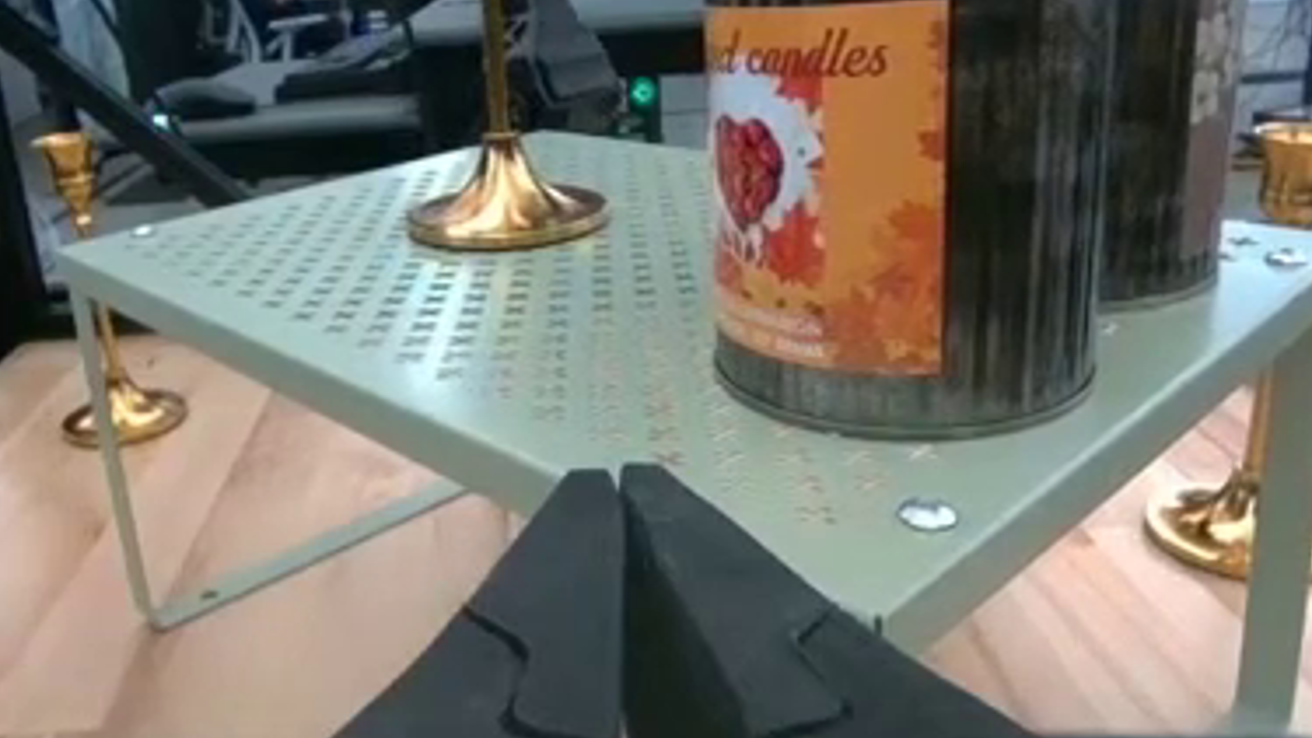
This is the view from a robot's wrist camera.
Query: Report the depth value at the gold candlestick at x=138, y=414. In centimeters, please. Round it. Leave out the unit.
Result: 62
